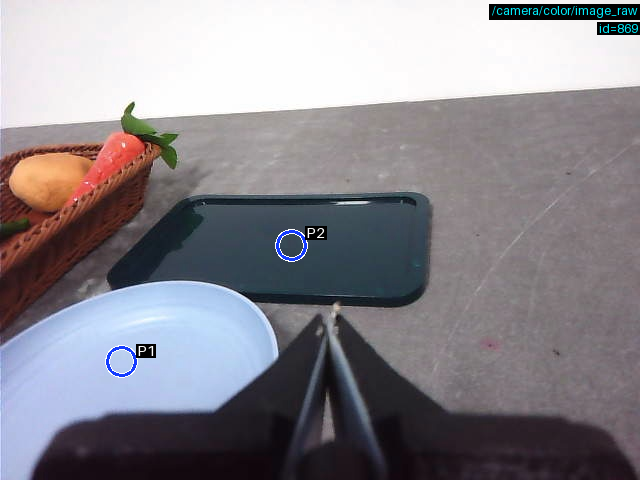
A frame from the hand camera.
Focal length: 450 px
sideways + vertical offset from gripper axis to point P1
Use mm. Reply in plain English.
Lining the jaws up with point P1 requires a translation of 141 millimetres to the left and 118 millimetres down.

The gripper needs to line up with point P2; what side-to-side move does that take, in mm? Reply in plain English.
The left-right offset of point P2 with respect to the end effector is 33 millimetres to the left.

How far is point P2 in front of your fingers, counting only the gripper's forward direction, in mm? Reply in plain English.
Along where the gripper points, the separation between its tips and point P2 is 264 millimetres.

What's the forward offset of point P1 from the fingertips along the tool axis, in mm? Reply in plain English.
Point P1 lies ahead of the gripper tips, along the gripper axis, by 154 millimetres.

